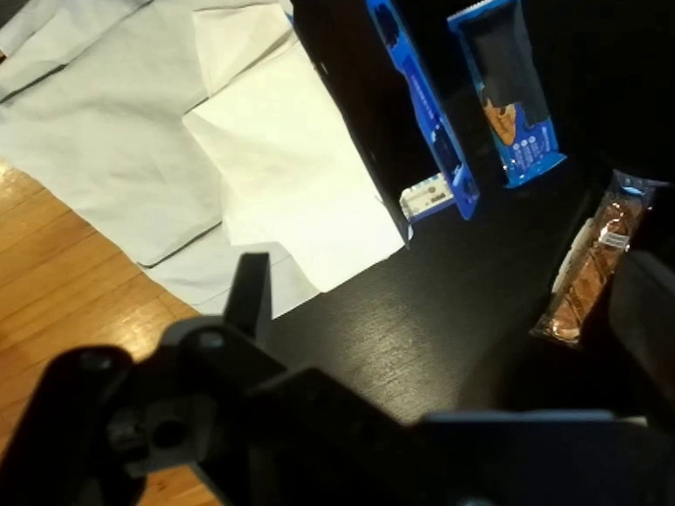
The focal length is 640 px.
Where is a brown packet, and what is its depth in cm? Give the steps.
Pixel: (592, 262)
Edge pixels: (552, 340), (636, 177)
Span in the image = sqrt((636 - 552)^2 + (340 - 177)^2) = 183 px
Physical span ≈ 15.2 cm
Depth = focal length * physical span / span in the image = 640 * 15.2 / 183 = 53.2 cm
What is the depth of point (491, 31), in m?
0.434
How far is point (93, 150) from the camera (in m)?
0.438
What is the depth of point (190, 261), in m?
0.477
